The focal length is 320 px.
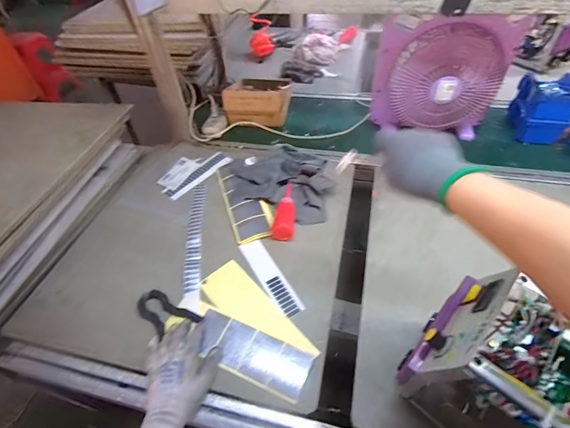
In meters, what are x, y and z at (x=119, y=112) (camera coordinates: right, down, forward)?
(-0.422, -0.260, 0.819)

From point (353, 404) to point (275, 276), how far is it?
10.13 inches

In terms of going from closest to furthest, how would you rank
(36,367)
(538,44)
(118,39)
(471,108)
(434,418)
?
1. (434,418)
2. (36,367)
3. (471,108)
4. (538,44)
5. (118,39)

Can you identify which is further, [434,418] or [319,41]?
[319,41]

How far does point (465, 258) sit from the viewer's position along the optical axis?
63.8 centimetres

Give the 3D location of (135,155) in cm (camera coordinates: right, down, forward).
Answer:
(-41.7, -16.3, 89.2)

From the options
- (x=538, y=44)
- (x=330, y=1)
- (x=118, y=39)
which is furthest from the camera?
(x=118, y=39)

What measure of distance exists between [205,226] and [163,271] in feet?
0.437

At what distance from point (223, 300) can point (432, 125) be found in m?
0.682

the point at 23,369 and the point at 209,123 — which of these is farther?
the point at 209,123

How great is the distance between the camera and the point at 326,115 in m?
1.031

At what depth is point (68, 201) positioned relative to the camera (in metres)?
0.725

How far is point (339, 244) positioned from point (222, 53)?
2.580 ft

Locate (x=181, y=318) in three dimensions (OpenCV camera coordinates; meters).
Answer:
(-0.188, 0.190, 0.583)

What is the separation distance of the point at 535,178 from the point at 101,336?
1033 millimetres

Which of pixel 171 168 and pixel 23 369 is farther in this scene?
pixel 171 168

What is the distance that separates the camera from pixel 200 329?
0.570 meters

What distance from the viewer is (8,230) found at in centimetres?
57.4

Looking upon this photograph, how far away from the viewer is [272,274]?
64.4 cm

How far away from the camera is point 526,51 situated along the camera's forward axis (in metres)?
1.162

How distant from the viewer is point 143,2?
0.540 metres

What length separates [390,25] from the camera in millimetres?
758

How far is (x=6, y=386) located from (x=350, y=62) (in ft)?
6.123
